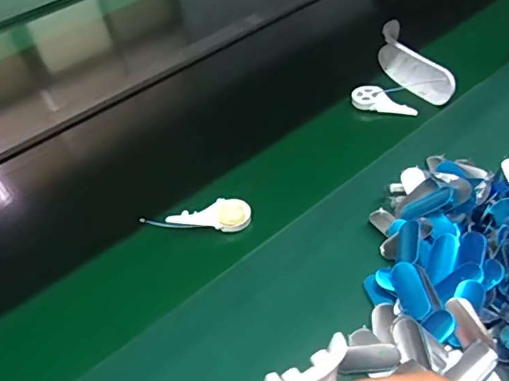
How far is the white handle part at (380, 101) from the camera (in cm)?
72.1
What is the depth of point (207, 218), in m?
0.585
